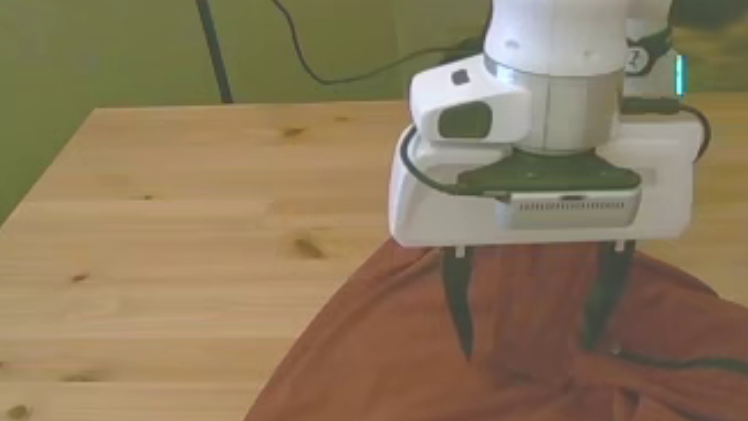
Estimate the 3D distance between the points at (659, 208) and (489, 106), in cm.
14.6
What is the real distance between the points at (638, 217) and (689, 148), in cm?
5.7
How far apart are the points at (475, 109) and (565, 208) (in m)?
0.101
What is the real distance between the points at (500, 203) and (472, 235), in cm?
3.0
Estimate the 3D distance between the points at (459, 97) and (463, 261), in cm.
12.4
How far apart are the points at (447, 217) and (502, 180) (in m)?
0.043
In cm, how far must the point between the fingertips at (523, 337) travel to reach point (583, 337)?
4.3
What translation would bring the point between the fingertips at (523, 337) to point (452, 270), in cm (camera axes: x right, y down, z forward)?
-4.9, -5.4, -4.8
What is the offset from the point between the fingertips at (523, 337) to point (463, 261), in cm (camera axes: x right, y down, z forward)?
-4.2, -6.0, -5.0
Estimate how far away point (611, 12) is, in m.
0.509
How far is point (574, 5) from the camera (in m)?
0.496
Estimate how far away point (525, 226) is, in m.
0.584
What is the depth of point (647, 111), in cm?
57.5
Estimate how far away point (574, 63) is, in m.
0.512
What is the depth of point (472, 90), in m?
0.533
